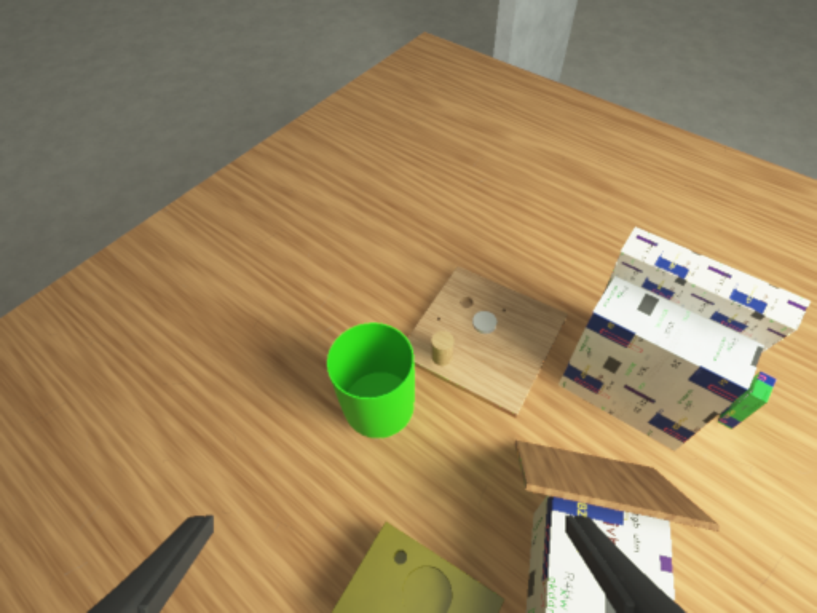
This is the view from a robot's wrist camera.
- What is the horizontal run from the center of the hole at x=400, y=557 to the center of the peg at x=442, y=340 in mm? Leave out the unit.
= 202
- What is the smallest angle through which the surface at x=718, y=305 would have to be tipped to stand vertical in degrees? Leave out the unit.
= 13
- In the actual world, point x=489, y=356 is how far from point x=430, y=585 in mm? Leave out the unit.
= 227
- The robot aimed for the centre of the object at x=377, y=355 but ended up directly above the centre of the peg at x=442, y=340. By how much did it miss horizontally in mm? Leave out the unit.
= 83
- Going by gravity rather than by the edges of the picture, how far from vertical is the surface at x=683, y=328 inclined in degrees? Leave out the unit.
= 90
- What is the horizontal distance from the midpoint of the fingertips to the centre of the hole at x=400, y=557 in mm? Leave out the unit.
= 37
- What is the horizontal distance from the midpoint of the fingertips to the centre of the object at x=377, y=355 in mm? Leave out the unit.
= 187
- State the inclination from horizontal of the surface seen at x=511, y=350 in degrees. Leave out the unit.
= 0
